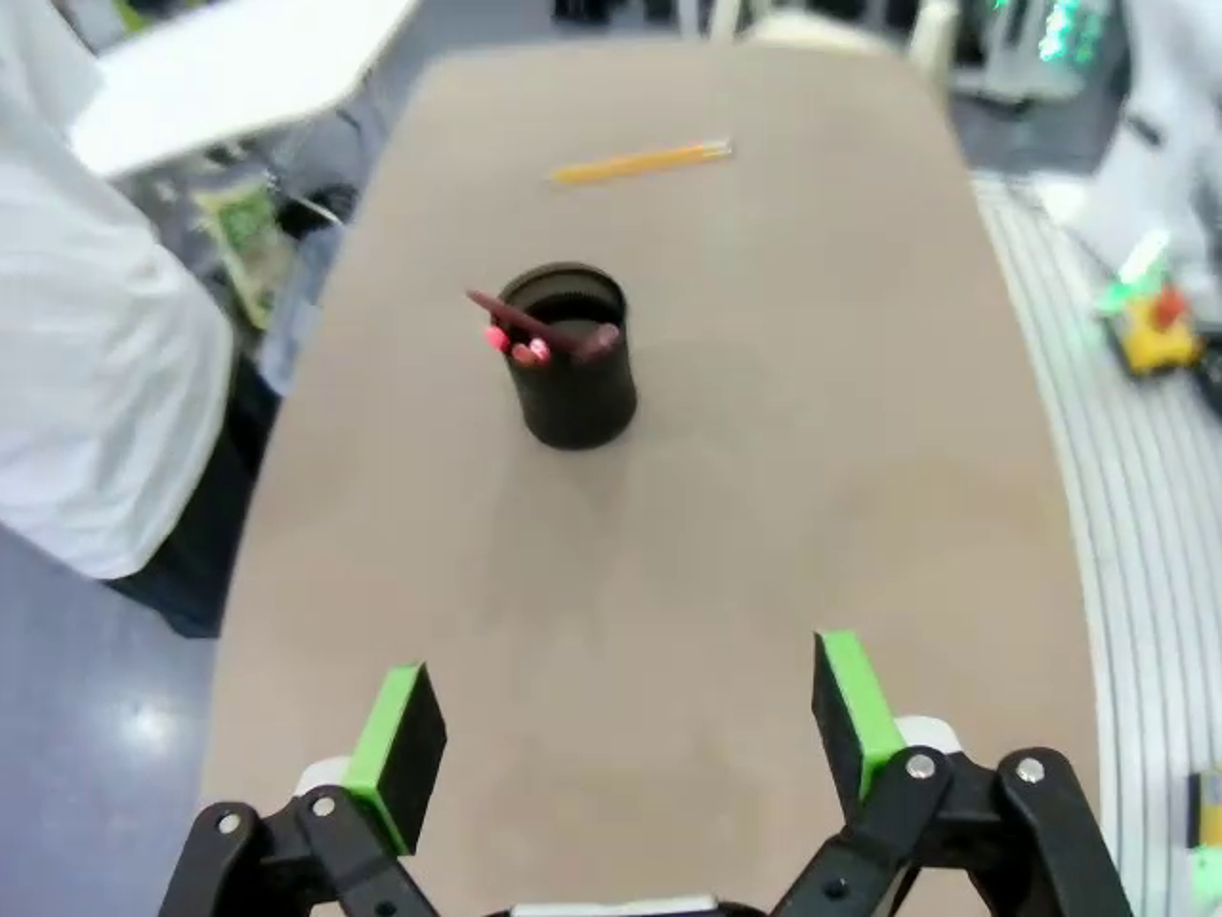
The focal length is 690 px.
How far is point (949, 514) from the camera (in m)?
0.429
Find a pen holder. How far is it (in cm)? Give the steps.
Position in the image: (579, 402)
Opposite edges: (557, 264), (580, 448)
Size in pixels = √((580 - 557)² + (448 - 264)²) = 185 px
Physical size ≈ 12.3 cm
Distance from the camera = focal length · physical size / size in pixels = 690 · 12.3 / 185 = 45.9 cm
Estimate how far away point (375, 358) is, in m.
0.536
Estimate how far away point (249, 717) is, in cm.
41.1
